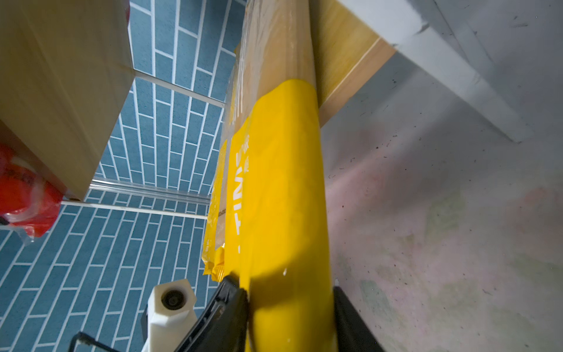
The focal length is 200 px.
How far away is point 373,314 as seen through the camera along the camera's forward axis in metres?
0.238

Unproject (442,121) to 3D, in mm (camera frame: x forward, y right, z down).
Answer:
(209, 164, -62)

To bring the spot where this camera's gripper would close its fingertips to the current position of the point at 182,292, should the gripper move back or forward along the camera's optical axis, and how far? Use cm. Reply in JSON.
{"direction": "forward", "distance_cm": 7.7}

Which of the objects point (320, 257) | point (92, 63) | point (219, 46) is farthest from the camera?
point (219, 46)

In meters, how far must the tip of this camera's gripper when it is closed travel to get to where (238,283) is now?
0.030

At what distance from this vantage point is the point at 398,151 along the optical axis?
248 mm

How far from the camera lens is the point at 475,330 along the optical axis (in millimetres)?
159

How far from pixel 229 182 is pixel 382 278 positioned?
8.06 inches

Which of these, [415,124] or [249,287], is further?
[415,124]

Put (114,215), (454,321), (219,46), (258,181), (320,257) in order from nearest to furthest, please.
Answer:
(320,257) → (258,181) → (454,321) → (219,46) → (114,215)

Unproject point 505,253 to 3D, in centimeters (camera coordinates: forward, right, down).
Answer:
(15.2, 16.9, 4.9)

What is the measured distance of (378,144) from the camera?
276mm

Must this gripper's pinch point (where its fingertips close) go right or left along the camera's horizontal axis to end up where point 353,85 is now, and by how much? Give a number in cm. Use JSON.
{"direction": "right", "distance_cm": 3.4}

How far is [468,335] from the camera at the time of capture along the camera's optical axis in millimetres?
162

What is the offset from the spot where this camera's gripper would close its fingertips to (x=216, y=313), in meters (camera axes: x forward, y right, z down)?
(0.017, -0.038, 0.018)

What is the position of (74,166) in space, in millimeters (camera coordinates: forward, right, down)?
(201, -214, -17)

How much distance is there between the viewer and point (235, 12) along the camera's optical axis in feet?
1.261

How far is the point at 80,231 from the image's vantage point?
2.164ft

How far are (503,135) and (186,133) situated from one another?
0.667 metres

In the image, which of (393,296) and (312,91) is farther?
(393,296)

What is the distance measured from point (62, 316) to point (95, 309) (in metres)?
0.069

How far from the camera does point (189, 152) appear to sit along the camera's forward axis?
2.226 feet

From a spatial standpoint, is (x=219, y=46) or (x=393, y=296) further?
(x=219, y=46)

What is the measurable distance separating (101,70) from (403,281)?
39.4 cm

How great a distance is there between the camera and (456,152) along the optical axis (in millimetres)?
193

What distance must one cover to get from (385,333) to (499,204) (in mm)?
167

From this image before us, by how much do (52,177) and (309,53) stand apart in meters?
0.239
